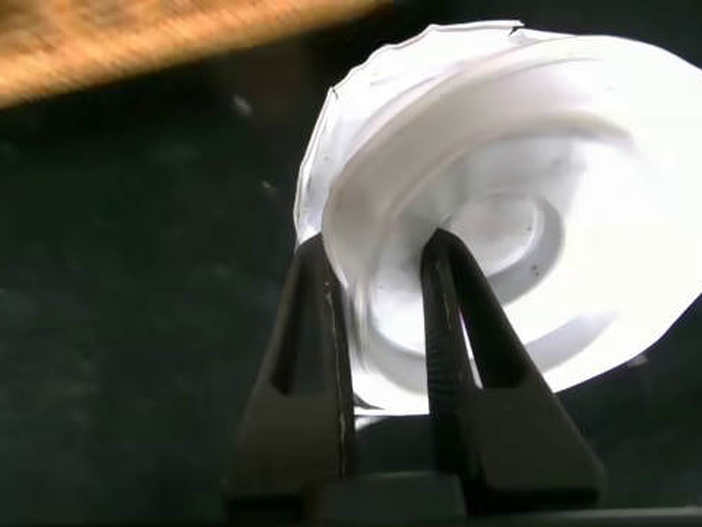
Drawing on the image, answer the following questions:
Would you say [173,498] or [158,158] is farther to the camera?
[173,498]

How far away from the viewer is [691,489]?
0.413 metres

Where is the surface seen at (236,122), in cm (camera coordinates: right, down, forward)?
(-5.4, -6.6, 21.9)

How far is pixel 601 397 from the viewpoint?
348 millimetres

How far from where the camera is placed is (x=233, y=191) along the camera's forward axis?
229 mm

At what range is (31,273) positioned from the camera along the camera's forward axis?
0.216 meters

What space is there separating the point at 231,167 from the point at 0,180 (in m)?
0.100

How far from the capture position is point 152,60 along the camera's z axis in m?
0.200

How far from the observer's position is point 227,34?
20.6cm

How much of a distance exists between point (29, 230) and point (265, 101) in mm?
123

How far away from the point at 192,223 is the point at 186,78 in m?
0.066

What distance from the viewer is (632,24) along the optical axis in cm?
25.9

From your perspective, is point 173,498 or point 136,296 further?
point 173,498

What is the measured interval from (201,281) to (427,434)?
0.584 ft

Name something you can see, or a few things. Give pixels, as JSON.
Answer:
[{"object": "white coiled roll", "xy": [566, 191]}]

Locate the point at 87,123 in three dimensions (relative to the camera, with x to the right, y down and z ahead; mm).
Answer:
(-116, -61, 202)

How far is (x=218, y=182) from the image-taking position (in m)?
0.226
